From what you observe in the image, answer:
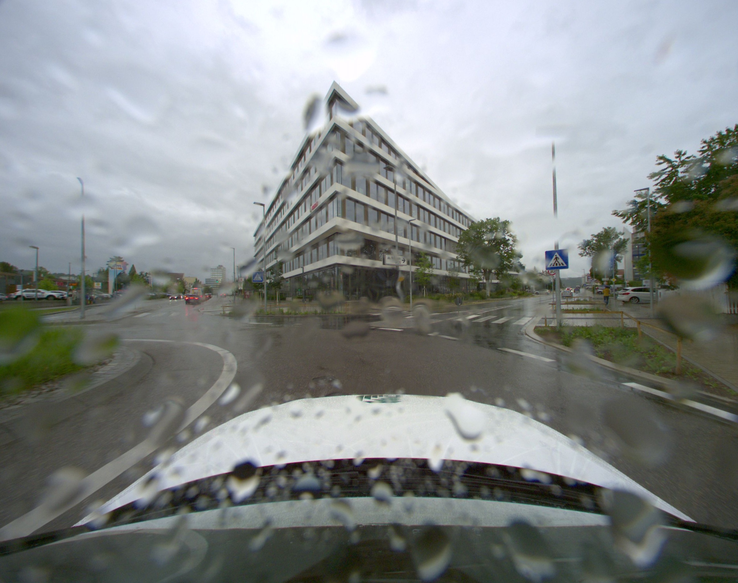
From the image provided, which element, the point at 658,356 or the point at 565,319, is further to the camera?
the point at 565,319

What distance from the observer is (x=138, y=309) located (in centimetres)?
2635

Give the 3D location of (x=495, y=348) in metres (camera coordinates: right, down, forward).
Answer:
(3.21, 1.53, 7.31)

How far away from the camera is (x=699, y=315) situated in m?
12.4

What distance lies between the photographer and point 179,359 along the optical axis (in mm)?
6237

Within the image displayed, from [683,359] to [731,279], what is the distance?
8.08 m

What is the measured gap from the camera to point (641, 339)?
312 inches

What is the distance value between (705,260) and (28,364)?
18262mm

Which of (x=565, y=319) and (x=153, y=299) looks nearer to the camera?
(x=565, y=319)

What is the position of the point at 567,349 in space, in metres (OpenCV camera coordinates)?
(5.14, 1.55, 7.33)

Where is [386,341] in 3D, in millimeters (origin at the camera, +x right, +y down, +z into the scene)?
(371, 1575, 8559)

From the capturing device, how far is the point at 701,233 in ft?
33.4

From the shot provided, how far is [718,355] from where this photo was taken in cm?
593

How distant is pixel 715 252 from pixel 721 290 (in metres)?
1.90

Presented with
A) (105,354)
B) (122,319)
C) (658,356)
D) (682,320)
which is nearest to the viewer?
(105,354)

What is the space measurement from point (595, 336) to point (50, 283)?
3937 inches

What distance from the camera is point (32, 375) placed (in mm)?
3887

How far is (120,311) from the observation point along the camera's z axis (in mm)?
22627

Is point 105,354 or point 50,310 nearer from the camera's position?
point 105,354

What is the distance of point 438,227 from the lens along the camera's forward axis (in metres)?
13.9

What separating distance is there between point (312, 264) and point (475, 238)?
89.8 feet

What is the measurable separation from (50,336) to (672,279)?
22817mm

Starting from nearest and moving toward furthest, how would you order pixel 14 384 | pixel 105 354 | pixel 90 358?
pixel 14 384, pixel 90 358, pixel 105 354
